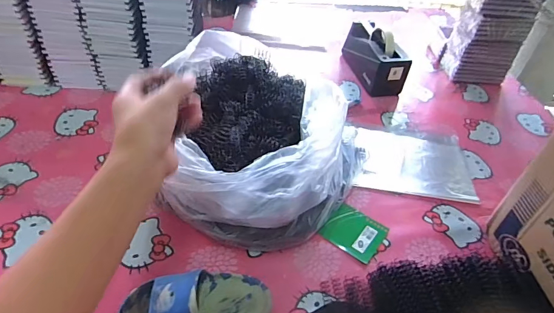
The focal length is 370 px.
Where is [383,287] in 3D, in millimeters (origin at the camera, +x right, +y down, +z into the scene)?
(135, 165, 472)

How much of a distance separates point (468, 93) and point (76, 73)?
2.899 ft

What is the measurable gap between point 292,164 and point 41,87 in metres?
0.604

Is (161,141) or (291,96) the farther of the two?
(291,96)

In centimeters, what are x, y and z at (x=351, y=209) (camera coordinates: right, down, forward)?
(12.1, 8.6, 60.4)

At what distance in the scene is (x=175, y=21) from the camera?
68.8cm

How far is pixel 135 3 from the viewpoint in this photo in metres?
0.657

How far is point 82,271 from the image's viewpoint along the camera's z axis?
0.265 metres

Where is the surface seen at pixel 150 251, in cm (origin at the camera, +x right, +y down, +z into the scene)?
(-17.6, 13.3, 52.1)

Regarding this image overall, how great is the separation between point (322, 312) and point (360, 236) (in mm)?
138

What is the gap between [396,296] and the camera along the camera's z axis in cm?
45.8

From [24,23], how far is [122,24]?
0.587 feet

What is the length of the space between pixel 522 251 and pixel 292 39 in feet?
2.826

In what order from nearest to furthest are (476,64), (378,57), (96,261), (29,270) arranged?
1. (29,270)
2. (96,261)
3. (378,57)
4. (476,64)

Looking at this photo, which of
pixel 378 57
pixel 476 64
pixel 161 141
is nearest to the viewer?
pixel 161 141

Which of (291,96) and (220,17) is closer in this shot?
(291,96)

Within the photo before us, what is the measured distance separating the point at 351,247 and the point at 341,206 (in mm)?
71

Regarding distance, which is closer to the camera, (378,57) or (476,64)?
(378,57)

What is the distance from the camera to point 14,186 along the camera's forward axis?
58.4cm

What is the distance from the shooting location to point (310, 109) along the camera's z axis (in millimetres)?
574

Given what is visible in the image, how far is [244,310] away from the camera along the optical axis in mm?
461

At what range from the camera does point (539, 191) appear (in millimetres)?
473

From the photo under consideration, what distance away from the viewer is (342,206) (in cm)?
60.2
